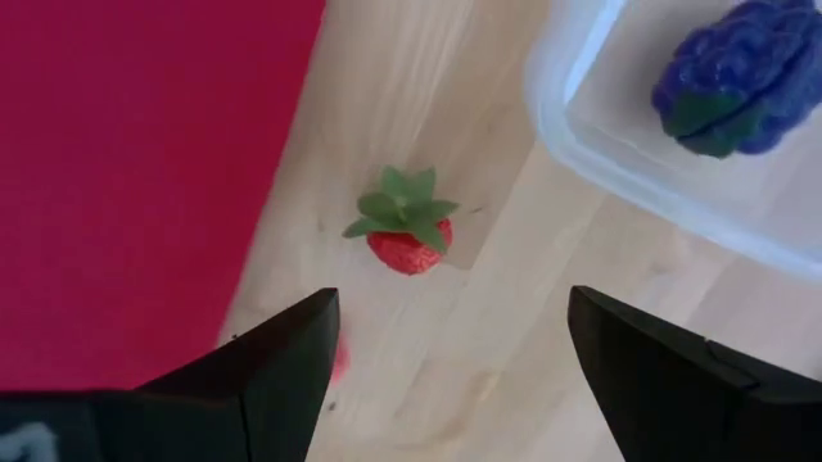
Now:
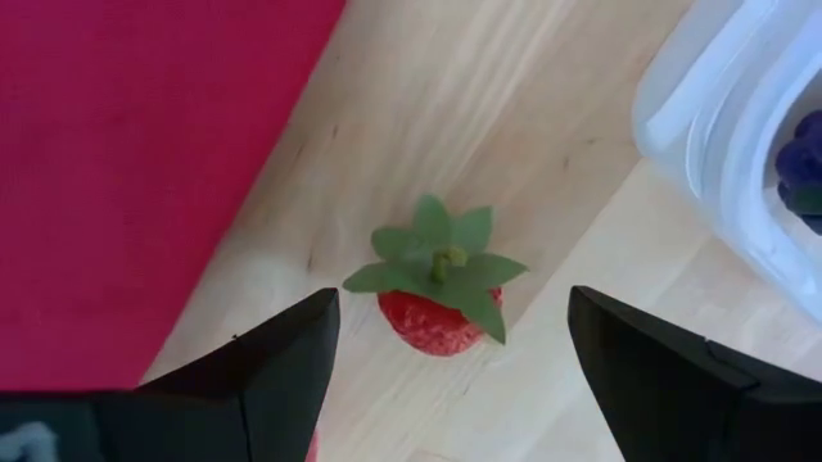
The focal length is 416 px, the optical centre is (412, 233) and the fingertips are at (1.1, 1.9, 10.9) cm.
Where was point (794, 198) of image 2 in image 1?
[671, 121]
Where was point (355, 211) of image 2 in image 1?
[344, 181]
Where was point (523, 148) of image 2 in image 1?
[455, 120]
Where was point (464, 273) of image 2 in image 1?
[419, 215]
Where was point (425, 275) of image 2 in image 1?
[394, 220]
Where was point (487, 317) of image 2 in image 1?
[435, 239]
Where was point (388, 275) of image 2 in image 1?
[370, 224]
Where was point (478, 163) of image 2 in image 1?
[425, 135]
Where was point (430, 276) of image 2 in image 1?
[398, 220]
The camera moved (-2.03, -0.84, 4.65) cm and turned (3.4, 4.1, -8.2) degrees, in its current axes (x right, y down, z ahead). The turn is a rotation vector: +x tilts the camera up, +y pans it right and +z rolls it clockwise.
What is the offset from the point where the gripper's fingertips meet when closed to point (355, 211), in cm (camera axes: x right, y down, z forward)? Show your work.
Same point in image 1: (344, 181)
Lens distortion: small
Corrected for the turn = (344, 181) rotated by (-3.4, -4.1, 8.2) degrees = (320, 194)
Disparity in x = 320 − 355 = -35 px
Pixels from centre = 320 − 412 = -92 px
Depth = (focal length × move right − pixels from centre × move ahead) / disparity = (416 × (-2.03) − (-92) × 4.65) / (-35) = (-844.48 − (-427.8)) / (-35) = -416.68 / (-35) = 11.9 cm
Right of the camera = (x − centre x) × depth / focal length = (355 − 412) × 11.9 / 416 = -1.6 cm
Down from the camera = (y − centre y) × depth / focal length = (211 − 233) × 11.9 / 416 = -0.6 cm
From the fingertips = (right, down, depth) − fingertips = (-1.6, -0.6, 11.9) − (1.1, 1.9, 10.9) = (-2.7, -2.5, 1.0) cm
Would the fingertips close on that exact spot? no
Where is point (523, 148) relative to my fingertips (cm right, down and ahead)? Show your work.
Same point in image 1: (455, 120)
Lens distortion: small
Corrected for the turn = (455, 120) rotated by (-3.4, -4.1, 8.2) degrees = (438, 152)
Disparity in x = 438 − 523 = -85 px
Pixels from centre = 438 − 412 = 26 px
Depth = (focal length × move right − pixels from centre × move ahead) / disparity = (416 × (-2.03) − 26 × 4.65) / (-85) = (-844.48 − 120.9) / (-85) = -965.38 / (-85) = 11.4 cm
Right of the camera = (x − centre x) × depth / focal length = (523 − 412) × 11.4 / 416 = 3.0 cm
Down from the camera = (y − centre y) × depth / focal length = (148 − 233) × 11.4 / 416 = -2.3 cm
From the fingertips = (right, down, depth) − fingertips = (3.0, -2.3, 11.4) − (1.1, 1.9, 10.9) = (1.9, -4.2, 0.5) cm
Would the fingertips close on that exact spot? no
